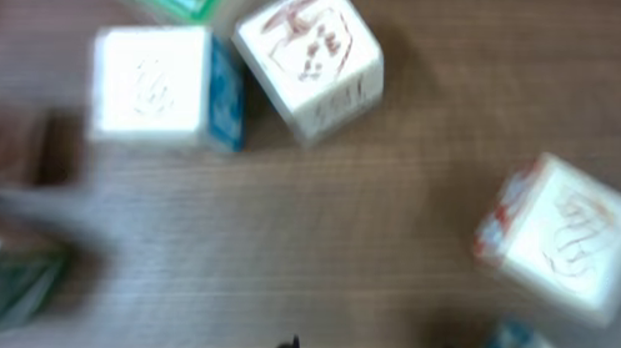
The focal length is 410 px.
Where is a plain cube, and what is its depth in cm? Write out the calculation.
Position in the image: (166, 75)
Opposite edges: (166, 145), (172, 28)
Span in the image = √((172 − 166)² + (145 − 28)²) = 117 px
Real span ≈ 3.3 cm
Distance = focal length × real span / span in the image = 410 × 3.3 / 117 = 11.6 cm
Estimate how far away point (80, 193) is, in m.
0.141
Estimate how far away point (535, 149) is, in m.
0.138
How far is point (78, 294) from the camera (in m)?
0.139
